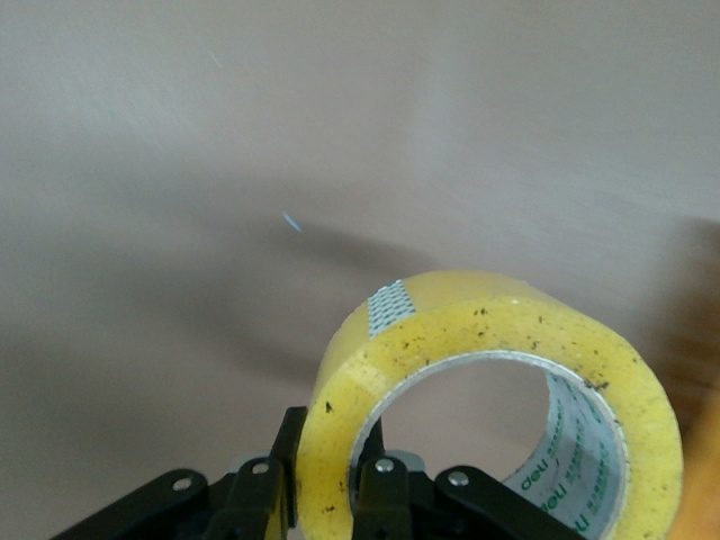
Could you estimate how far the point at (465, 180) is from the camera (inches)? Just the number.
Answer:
11.4
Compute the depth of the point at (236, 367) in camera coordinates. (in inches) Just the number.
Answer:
12.6
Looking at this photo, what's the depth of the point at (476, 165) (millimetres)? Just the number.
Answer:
287
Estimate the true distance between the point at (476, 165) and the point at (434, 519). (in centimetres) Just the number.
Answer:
23.1
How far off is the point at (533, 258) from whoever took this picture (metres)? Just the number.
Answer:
0.293
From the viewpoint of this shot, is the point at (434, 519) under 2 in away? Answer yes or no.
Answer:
No.
